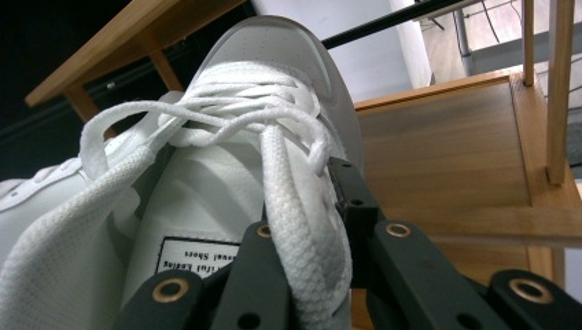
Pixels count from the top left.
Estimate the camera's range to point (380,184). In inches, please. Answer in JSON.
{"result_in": 9.7}
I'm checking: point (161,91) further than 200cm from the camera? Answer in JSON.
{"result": false}
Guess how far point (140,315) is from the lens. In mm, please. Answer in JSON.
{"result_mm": 52}
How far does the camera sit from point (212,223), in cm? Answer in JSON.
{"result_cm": 11.0}
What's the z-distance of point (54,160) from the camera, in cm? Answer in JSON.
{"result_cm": 98.4}
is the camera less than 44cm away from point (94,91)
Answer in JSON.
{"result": false}
